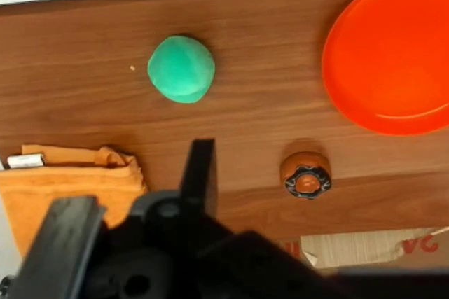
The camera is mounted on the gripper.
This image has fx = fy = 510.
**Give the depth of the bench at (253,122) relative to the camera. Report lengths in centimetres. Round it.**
59 cm

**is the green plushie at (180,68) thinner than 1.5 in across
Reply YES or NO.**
NO

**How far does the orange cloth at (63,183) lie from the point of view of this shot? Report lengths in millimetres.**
608 mm

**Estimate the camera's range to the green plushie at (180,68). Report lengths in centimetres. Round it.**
48 cm

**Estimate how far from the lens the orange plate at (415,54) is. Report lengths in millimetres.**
536 mm

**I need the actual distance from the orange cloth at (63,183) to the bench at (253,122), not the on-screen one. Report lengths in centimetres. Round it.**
24 cm

